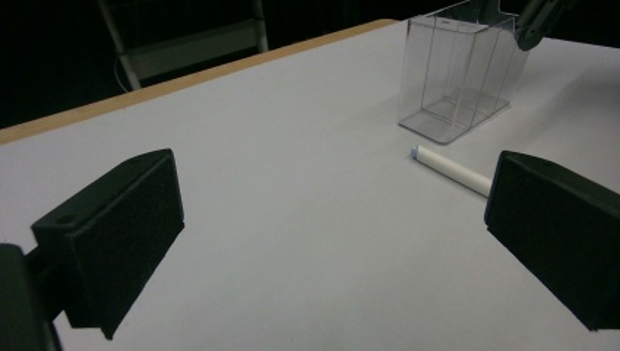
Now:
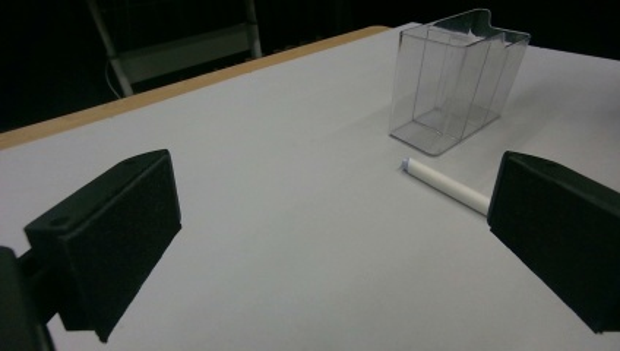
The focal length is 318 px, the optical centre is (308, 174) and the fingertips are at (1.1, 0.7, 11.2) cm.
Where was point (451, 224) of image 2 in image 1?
[461, 210]
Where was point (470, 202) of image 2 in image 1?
[481, 189]
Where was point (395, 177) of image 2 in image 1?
[404, 166]
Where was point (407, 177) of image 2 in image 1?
[417, 165]
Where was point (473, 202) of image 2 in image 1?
[483, 189]
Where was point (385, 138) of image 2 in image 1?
[394, 127]
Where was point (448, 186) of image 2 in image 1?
[458, 173]
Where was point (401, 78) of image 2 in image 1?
[410, 66]
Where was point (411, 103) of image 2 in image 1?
[420, 92]
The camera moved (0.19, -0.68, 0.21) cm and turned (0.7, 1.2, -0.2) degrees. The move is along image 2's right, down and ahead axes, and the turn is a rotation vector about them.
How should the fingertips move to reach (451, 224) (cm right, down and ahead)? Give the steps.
Same point in image 1: (461, 210)
Lens distortion: small
Without the rotation = (461, 210) rotated by (-0.7, -1.2, 0.2) degrees = (453, 214)
Shift in y = 214 - 224 = -10 px
Pixels from centre = 214 - 174 = 40 px
Depth = (focal length · move down - pixels from centre · move ahead) / shift = (318 · (-0.68) - 40 · 0.21) / (-10) = (-216.24 - 8.4) / (-10) = -224.64 / (-10) = 22.5 cm
Right of the camera = (x - centre x) · depth / focal length = (451 - 308) · 22.5 / 318 = 10.1 cm
Down from the camera = (y - centre y) · depth / focal length = (224 - 174) · 22.5 / 318 = 3.5 cm
Offset = (right, down, depth) - fingertips = (10.1, 3.5, 22.5) - (1.1, 0.7, 11.2) = (9.0, 2.8, 11.3) cm
Between the fingers? no
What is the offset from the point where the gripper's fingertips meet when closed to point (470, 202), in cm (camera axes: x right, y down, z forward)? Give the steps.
Same point in image 1: (481, 189)
Lens distortion: small
Without the rotation = (481, 189) rotated by (-0.7, -1.2, 0.2) degrees = (473, 193)
Shift in y = 193 - 202 = -9 px, too small to triangulate
Depth ≈ 23.9 cm
Right of the camera = (x - centre x) · depth / focal length = (470 - 308) · 23.9 / 318 = 12.2 cm
Down from the camera = (y - centre y) · depth / focal length = (202 - 174) · 23.9 / 318 = 2.1 cm
Offset = (right, down, depth) - fingertips = (12.2, 2.1, 23.9) - (1.1, 0.7, 11.2) = (11.1, 1.4, 12.7) cm
Between the fingers? no
